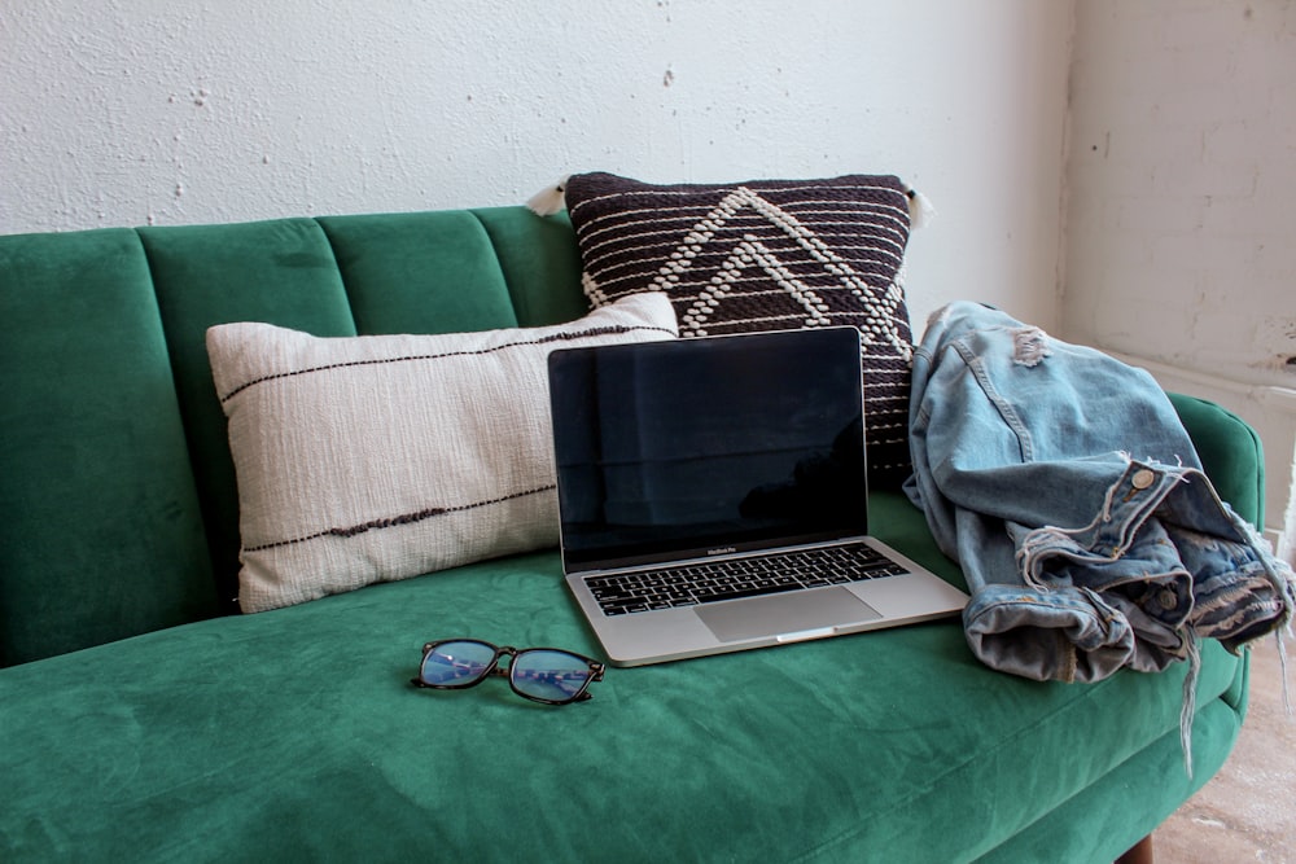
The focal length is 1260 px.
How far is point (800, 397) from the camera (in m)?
1.149
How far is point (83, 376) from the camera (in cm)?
109.5
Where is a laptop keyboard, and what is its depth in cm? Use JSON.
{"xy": [738, 579], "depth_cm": 107.9}
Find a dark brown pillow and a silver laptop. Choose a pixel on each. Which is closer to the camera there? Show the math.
Dark brown pillow: at (766, 270), depth ≈ 128.5 cm
Silver laptop: at (723, 495), depth ≈ 112.9 cm
Depths: 112.9 < 128.5
Closer: silver laptop
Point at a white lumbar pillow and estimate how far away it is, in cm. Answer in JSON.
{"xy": [394, 446], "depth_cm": 109.3}
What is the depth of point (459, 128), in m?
1.460
